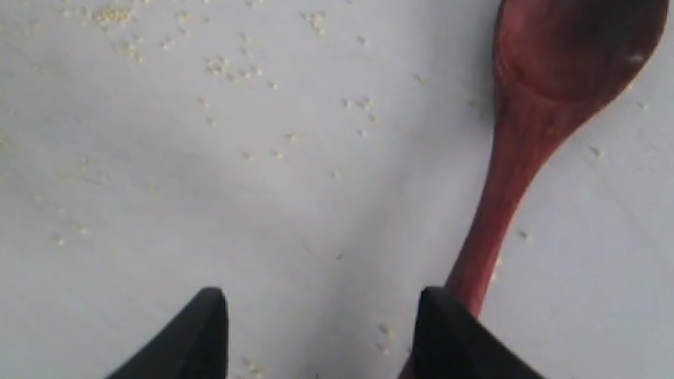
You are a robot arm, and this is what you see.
> What move in the plane normal to the approach direction makes the tool tip face the wooden spoon head-on?
Right 2.7 inches, then up 2.3 inches.
> In gripper-forward terms, how far away is the wooden spoon from the tips?
Approx. 2.1 inches.
